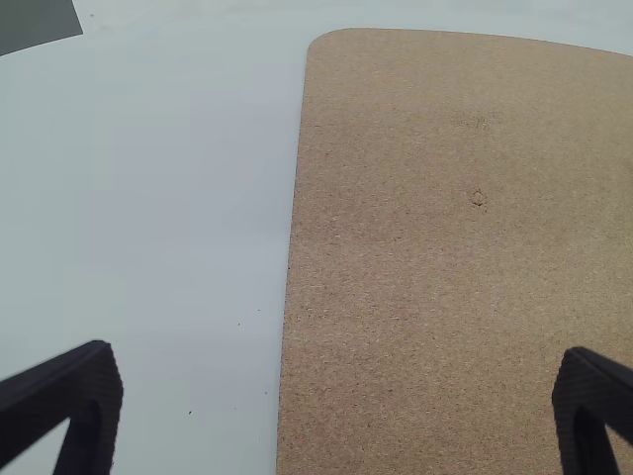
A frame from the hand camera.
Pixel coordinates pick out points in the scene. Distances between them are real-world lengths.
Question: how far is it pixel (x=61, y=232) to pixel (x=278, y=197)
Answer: 161 mm or so.

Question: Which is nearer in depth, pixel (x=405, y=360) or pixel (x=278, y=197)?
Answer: Pixel (x=405, y=360) is nearer.

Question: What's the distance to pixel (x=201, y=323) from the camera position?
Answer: 309 mm from the camera.

